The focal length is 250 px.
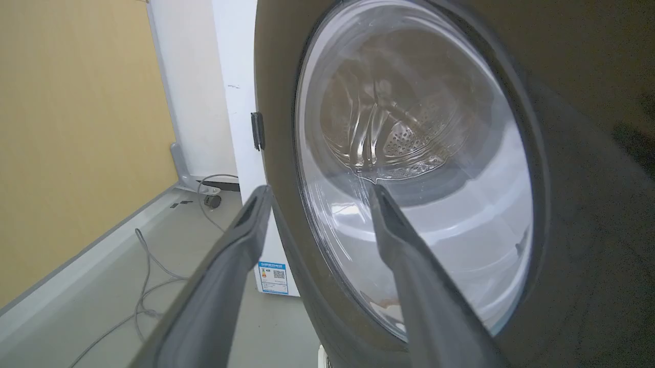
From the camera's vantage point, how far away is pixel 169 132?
3.297 feet

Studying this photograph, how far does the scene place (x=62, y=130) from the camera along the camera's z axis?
64.7cm

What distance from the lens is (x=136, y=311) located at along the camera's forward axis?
0.641 meters

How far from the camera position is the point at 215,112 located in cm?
100.2

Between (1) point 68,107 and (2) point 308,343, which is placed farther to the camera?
(1) point 68,107

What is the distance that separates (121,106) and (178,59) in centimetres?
26.9

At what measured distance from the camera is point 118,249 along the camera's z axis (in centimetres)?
84.8

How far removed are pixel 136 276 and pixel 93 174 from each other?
1.119 feet

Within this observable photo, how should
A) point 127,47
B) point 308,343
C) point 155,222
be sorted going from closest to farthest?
point 308,343, point 127,47, point 155,222

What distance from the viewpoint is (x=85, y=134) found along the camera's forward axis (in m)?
0.708

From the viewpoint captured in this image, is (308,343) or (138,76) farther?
(138,76)

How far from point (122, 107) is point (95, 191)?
0.937ft

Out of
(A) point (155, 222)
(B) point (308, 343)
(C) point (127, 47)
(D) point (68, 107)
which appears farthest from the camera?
(A) point (155, 222)

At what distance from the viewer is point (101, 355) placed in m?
0.538

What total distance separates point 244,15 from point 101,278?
0.872m

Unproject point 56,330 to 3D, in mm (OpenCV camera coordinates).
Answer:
(-681, 389, 584)

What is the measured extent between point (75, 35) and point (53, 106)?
8.17 inches

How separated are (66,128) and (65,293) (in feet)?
1.573

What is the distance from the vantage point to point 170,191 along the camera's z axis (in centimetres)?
107.6

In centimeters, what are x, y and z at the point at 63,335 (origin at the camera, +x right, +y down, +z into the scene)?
(-64.8, 39.3, 57.3)

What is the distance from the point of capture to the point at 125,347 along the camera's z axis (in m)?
0.557

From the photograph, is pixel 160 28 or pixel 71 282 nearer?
pixel 71 282

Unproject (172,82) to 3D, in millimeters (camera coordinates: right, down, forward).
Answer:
(-593, -375, 961)
